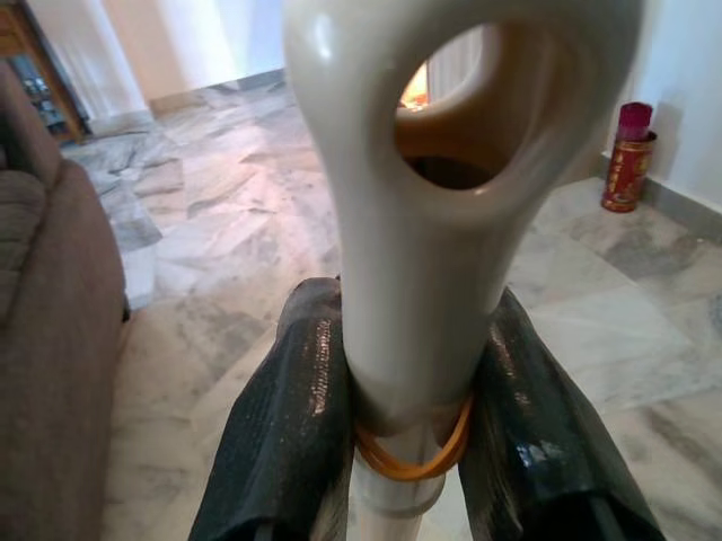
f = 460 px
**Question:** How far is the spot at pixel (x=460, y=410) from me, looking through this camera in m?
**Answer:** 0.069 m

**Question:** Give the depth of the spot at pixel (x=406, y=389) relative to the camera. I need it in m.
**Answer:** 0.064 m

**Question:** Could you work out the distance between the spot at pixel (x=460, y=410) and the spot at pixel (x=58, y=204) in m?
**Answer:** 1.108 m

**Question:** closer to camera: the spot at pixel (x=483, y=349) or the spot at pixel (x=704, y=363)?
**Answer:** the spot at pixel (x=483, y=349)

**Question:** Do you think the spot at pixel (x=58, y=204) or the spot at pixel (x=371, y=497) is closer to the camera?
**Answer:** the spot at pixel (x=371, y=497)

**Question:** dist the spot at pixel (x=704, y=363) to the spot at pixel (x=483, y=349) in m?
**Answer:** 1.168 m

